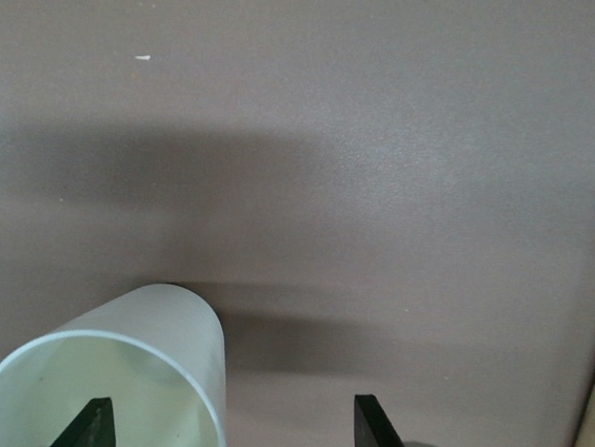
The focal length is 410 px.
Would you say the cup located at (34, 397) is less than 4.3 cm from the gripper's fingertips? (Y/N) N
